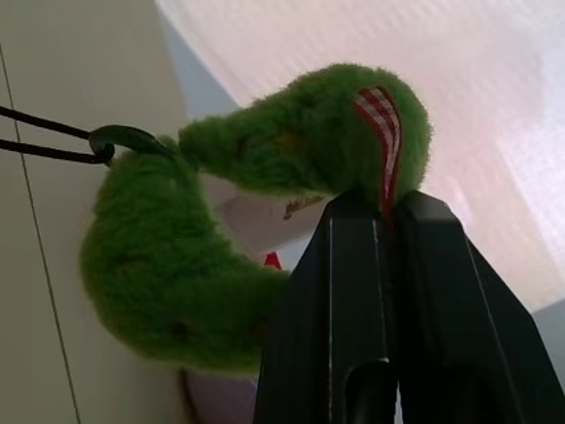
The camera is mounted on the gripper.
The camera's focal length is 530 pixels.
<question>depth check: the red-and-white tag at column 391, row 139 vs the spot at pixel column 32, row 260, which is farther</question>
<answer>spot at pixel column 32, row 260</answer>
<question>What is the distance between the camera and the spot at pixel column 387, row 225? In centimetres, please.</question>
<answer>8.7</answer>
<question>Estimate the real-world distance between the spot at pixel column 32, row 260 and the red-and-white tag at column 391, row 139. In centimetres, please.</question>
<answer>26.2</answer>
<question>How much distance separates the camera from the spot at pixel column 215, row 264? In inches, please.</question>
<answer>4.0</answer>
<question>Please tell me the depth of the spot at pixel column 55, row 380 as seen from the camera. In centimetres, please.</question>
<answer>27.7</answer>
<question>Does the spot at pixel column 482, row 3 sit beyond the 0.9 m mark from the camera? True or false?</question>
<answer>false</answer>
